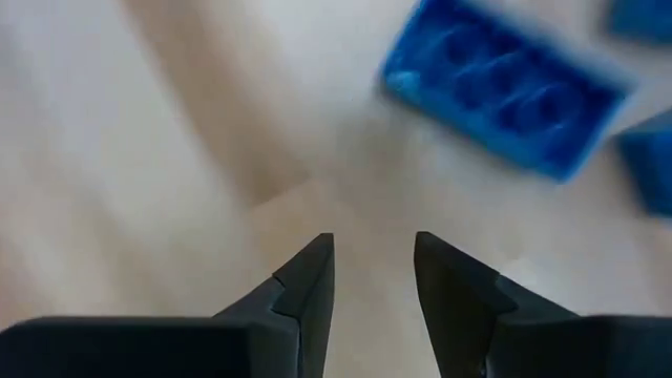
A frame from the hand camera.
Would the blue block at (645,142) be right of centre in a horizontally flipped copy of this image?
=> No
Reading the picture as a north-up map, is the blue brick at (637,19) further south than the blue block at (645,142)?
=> No
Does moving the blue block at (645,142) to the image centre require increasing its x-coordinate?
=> No
